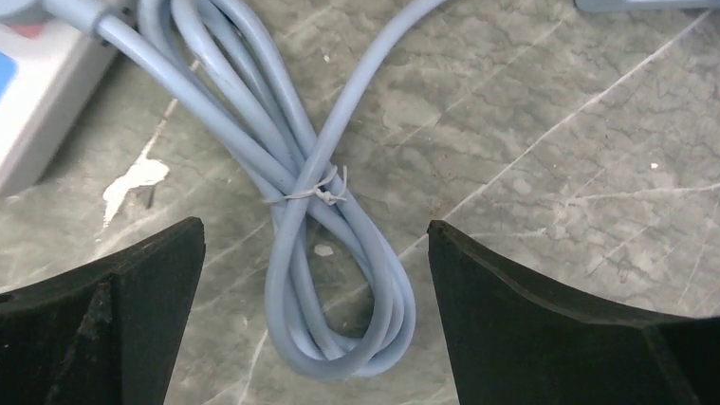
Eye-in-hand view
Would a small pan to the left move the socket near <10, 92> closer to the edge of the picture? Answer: no
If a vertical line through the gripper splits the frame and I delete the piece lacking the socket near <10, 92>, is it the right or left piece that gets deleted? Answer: right
